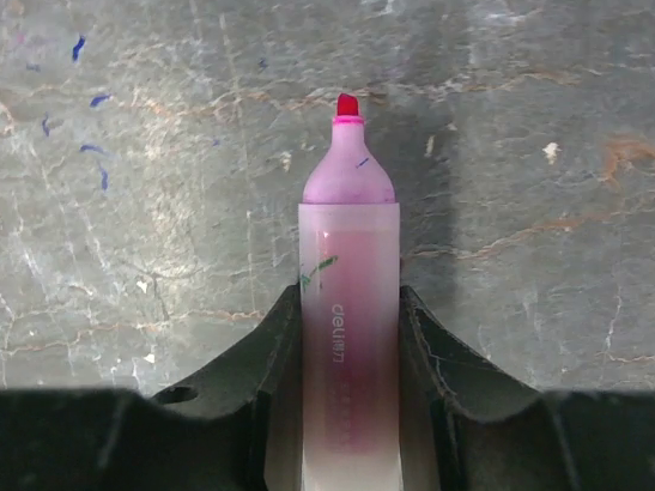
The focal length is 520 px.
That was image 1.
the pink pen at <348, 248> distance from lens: 12.5 centimeters.
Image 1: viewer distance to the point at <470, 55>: 13.1 centimeters.
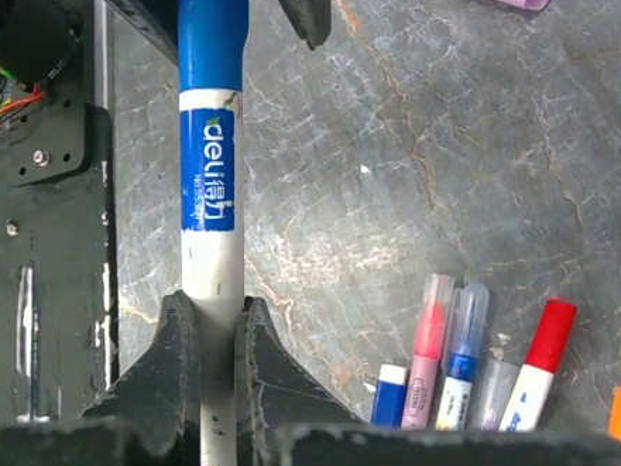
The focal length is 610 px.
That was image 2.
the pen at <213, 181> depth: 13.5 centimeters.
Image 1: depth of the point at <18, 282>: 15.9 centimeters.
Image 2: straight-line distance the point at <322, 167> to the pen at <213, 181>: 20.1 centimeters.
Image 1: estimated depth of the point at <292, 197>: 14.5 centimeters.
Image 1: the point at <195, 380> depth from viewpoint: 8.4 centimeters.
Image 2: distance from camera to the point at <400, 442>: 3.4 centimeters.
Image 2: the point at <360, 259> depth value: 31.5 centimeters.
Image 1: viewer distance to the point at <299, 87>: 13.6 centimeters.
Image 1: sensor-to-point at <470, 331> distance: 15.4 centimeters.
